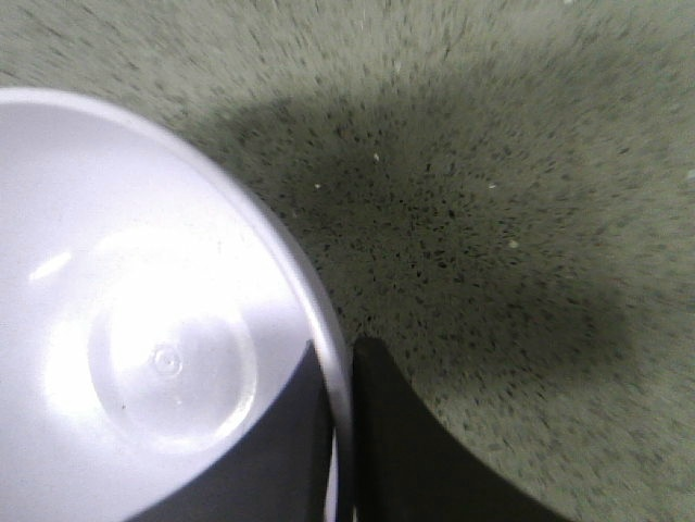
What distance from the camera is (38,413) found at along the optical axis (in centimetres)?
16.0

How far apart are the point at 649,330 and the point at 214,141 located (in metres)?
0.185

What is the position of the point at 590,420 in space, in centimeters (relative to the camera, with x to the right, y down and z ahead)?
(9.3, 6.7, 20.8)

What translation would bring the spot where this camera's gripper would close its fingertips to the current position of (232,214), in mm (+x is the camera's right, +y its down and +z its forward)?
(-30, -38, 20)

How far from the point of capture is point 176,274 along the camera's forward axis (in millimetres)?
156

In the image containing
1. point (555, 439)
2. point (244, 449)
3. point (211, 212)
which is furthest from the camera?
point (555, 439)

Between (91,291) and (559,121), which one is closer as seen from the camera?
(91,291)

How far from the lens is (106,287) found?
160mm

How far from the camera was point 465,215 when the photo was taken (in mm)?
216

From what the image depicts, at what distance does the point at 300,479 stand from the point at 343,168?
0.163 m

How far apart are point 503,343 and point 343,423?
0.130 metres

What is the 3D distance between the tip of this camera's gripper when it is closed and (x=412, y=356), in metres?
0.097

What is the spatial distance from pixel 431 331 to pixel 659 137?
11.8 cm

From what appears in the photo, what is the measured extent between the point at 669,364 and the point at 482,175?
10.1cm

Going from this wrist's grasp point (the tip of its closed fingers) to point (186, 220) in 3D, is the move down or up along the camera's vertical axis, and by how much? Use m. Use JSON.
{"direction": "up", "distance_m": 0.037}

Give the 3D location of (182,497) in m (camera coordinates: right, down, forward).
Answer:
(-0.019, 0.029, 0.063)

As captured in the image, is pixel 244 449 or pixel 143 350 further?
pixel 143 350

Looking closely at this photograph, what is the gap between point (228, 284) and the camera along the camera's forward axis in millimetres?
151

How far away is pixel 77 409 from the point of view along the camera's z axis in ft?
0.532

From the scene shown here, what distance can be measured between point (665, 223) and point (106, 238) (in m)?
0.201

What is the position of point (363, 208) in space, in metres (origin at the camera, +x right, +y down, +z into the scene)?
(0.007, -0.014, 0.217)

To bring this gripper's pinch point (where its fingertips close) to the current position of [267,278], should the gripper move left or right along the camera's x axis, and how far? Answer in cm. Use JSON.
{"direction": "left", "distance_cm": 2.1}

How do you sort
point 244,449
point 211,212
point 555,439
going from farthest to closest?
point 555,439 → point 211,212 → point 244,449

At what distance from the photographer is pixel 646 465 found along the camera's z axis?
0.205m

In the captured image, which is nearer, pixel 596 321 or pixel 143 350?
pixel 143 350

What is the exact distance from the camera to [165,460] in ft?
0.524

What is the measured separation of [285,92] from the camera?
0.221 meters
